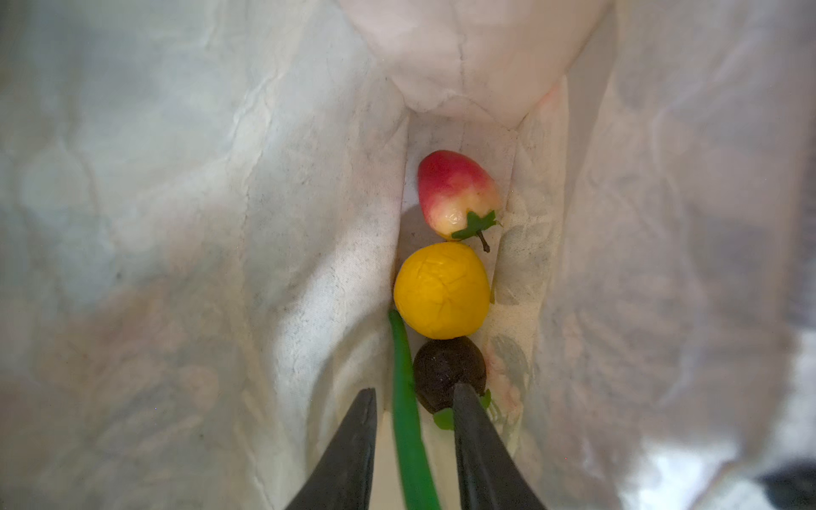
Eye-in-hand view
(1) Which direction, left or right, aligns the end effector with the red fruit seen at (455, 194)?
Solution: right
(2) how far ahead along the gripper direction is the red fruit seen at (455, 194)
(Unit: cm)
Solution: 8.9 centimetres
(3) How far apart are the fingertips and the yellow fruit seen at (441, 289)? (Unit: cm)
Solution: 6.6 centimetres
(4) From what the wrist cam shows, up or down to be dead-on the red fruit seen at (455, 194)?
Solution: up
